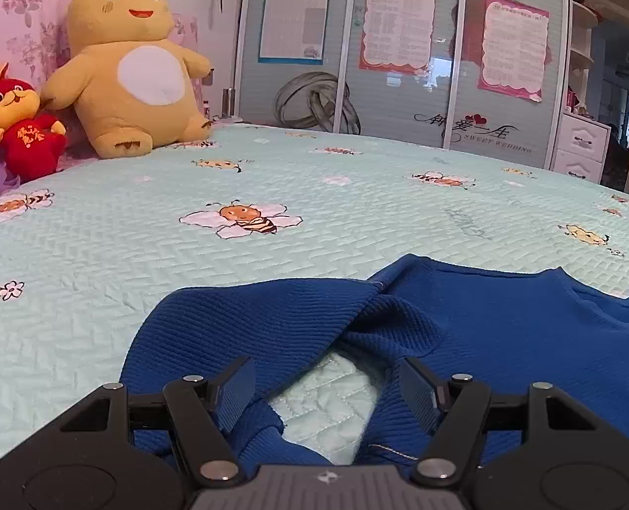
> Which object lies further away from the lens, pixel (x=379, y=168) or pixel (x=337, y=187)?
Pixel (x=379, y=168).
> What is the direct line distance between pixel (x=337, y=187) and pixel (x=379, y=168)?
~217 mm.
> How far away from the viewer does pixel (x=386, y=234) sit?
~427 mm.
